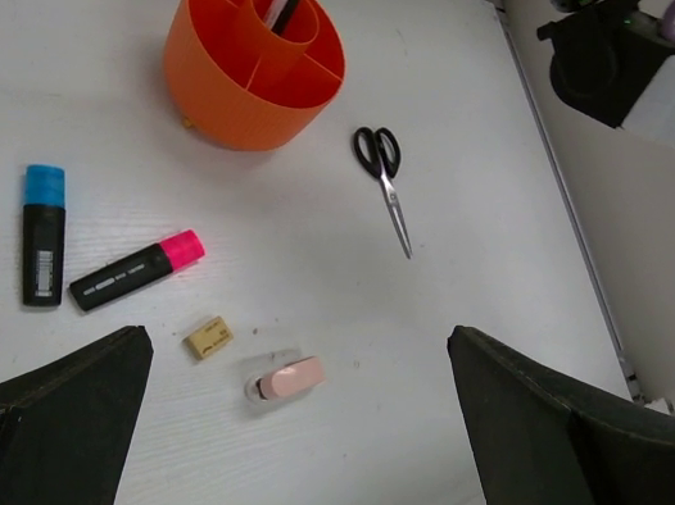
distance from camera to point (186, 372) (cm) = 38.4
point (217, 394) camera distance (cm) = 39.1
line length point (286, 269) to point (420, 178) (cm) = 23.5
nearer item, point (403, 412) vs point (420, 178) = point (403, 412)
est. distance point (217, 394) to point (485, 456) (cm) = 30.7
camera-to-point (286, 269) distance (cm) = 46.7
